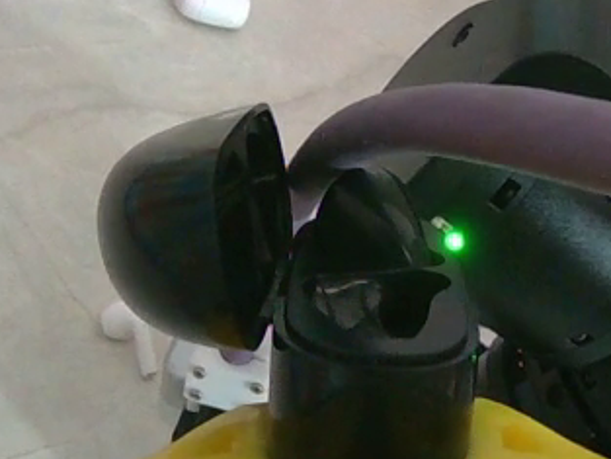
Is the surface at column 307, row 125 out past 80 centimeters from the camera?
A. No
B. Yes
A

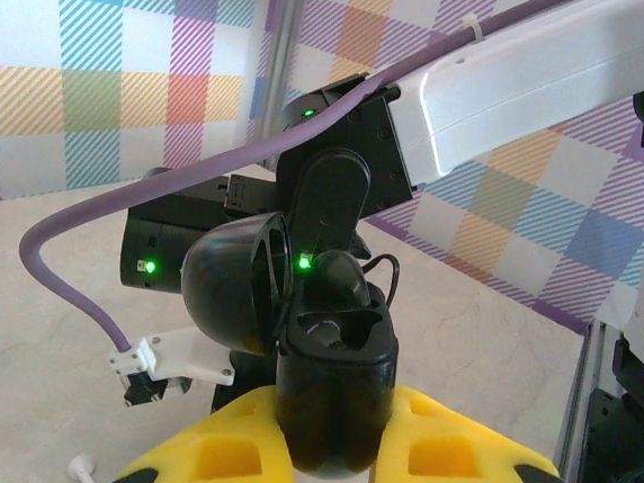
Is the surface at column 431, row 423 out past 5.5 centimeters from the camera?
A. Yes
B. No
A

